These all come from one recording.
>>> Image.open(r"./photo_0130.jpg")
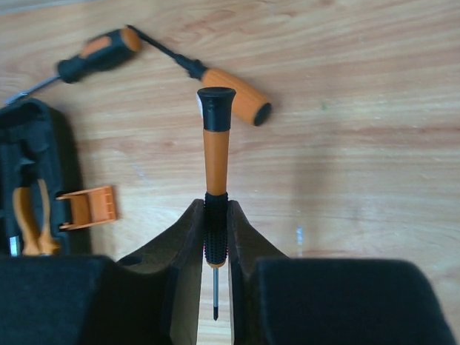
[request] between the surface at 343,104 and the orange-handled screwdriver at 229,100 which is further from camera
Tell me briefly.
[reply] Probably the surface at 343,104.
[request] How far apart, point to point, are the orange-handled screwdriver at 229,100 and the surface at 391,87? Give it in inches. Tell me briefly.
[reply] approx 6.2 inches
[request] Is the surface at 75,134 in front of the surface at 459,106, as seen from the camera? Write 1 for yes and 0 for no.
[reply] 0
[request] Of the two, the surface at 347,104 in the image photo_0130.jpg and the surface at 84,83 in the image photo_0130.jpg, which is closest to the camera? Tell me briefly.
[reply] The surface at 347,104 in the image photo_0130.jpg, by the look of it.
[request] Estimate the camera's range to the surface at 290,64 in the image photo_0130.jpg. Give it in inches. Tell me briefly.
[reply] I'd say 9.4 inches.
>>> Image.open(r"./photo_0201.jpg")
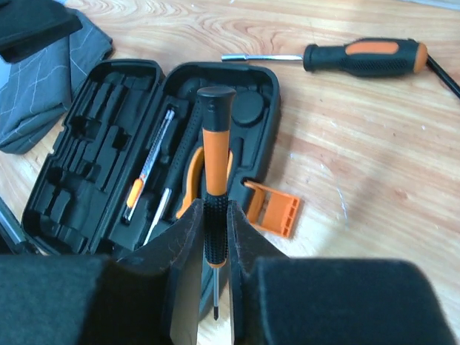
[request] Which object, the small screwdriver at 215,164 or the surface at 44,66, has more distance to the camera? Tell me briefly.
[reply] I think the surface at 44,66.
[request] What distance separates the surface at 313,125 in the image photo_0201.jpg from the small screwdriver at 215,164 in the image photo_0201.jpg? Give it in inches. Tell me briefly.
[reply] They're about 6.5 inches apart.
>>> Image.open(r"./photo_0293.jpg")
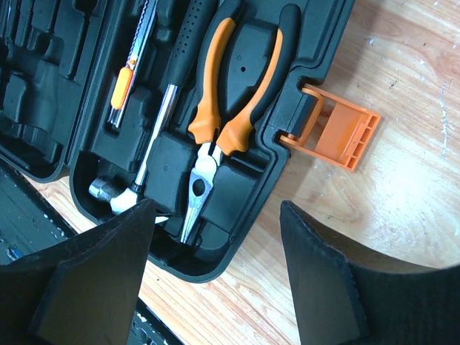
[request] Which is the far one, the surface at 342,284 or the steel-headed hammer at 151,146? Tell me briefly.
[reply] The steel-headed hammer at 151,146 is deeper.
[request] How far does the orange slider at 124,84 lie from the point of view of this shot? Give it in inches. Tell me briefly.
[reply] 7.8 inches from the camera.
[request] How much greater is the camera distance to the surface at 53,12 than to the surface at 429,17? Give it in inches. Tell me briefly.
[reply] That's about 2.7 inches.
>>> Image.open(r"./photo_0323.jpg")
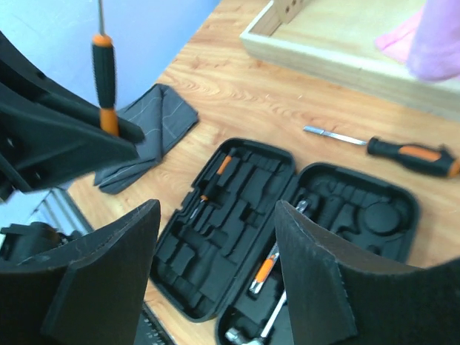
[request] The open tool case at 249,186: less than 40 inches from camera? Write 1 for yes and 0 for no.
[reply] 1
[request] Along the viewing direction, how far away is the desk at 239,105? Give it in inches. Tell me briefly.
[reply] It's about 21.4 inches away.
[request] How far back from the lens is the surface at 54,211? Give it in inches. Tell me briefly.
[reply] Roughly 26.9 inches.
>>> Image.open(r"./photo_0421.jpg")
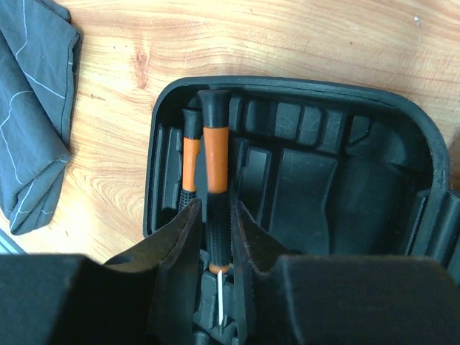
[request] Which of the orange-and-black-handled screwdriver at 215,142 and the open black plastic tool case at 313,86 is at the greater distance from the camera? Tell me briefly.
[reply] The orange-and-black-handled screwdriver is deeper.
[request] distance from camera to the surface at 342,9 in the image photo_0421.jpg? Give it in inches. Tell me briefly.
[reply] I'd estimate 5.1 inches.
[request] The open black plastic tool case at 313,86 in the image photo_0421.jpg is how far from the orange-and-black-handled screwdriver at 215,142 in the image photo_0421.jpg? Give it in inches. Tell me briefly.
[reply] Roughly 2.0 inches in a straight line.
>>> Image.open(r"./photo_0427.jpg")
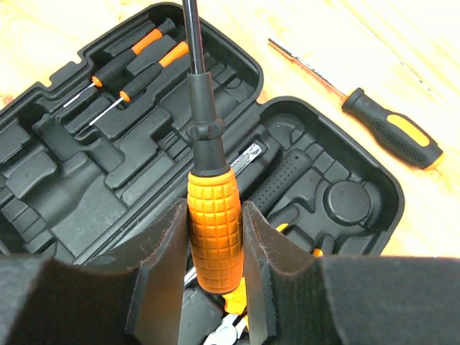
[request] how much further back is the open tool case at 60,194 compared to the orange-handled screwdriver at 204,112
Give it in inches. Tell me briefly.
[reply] 4.7 inches behind.
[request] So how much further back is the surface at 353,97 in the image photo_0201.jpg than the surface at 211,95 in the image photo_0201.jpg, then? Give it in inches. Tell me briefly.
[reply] Just about 5.7 inches.
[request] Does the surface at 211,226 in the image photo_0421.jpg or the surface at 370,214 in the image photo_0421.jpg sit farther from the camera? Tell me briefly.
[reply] Farther: the surface at 211,226 in the image photo_0421.jpg
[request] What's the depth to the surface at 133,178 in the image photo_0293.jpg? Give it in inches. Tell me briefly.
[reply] Close to 8.6 inches.
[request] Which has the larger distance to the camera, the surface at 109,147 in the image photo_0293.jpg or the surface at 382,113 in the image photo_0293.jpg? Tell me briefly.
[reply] Probably the surface at 109,147 in the image photo_0293.jpg.
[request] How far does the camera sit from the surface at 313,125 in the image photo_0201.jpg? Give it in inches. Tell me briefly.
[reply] The surface at 313,125 in the image photo_0201.jpg sits about 10.4 inches away.
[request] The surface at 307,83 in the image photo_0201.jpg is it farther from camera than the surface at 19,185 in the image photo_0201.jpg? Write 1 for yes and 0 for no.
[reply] 0
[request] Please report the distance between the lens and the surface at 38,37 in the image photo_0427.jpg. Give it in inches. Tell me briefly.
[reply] Roughly 11.7 inches from the viewpoint.
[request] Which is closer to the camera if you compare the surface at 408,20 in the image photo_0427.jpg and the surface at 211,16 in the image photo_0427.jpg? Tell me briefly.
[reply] Should be the surface at 408,20 in the image photo_0427.jpg.
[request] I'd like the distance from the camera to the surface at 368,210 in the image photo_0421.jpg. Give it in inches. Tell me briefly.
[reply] It's roughly 5.1 inches from the lens.
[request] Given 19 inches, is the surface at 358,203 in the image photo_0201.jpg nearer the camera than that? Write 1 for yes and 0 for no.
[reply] 1
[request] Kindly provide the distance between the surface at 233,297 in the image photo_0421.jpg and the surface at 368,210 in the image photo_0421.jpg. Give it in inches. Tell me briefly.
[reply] Looks like 3.7 inches.
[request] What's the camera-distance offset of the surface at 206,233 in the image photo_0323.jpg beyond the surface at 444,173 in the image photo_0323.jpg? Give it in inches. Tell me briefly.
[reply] Estimated 4.5 inches.
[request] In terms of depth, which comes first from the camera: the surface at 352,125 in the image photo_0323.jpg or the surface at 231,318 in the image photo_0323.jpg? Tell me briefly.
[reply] The surface at 231,318 in the image photo_0323.jpg, I think.
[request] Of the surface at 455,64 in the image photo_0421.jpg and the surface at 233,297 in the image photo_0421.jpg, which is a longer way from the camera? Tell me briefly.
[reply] My answer is the surface at 233,297 in the image photo_0421.jpg.
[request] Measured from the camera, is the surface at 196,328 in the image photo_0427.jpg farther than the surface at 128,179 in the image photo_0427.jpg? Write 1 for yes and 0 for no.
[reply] 0
